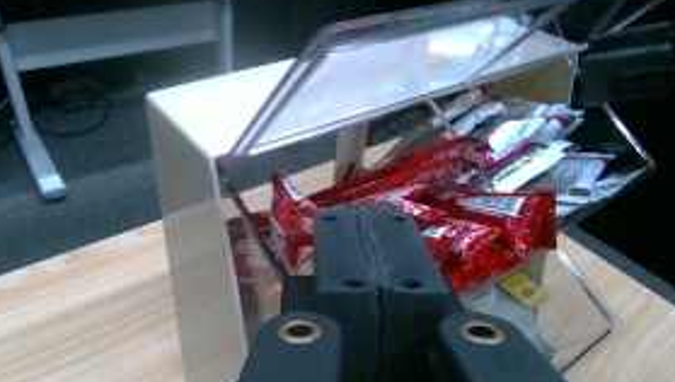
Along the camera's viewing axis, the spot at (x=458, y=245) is 22.7 centimeters out.
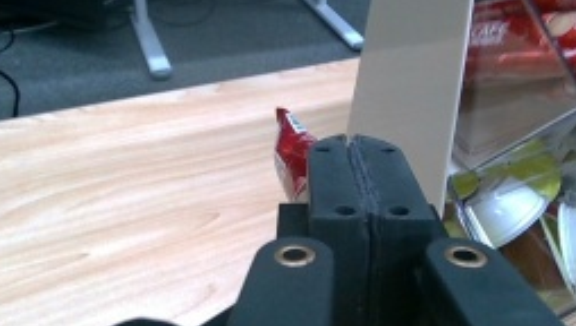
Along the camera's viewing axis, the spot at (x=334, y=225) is 8.0 centimeters out.
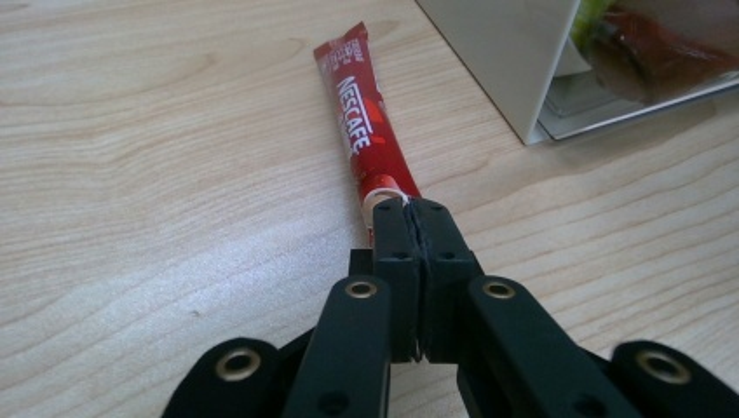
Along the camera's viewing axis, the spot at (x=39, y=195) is 13.4 centimeters out.
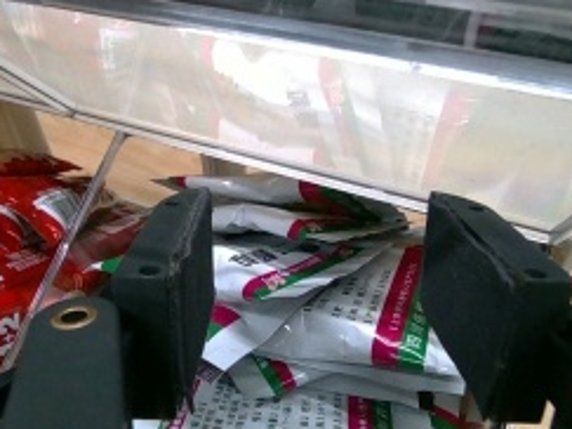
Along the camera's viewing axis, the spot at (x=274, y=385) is 14.6 centimeters out.
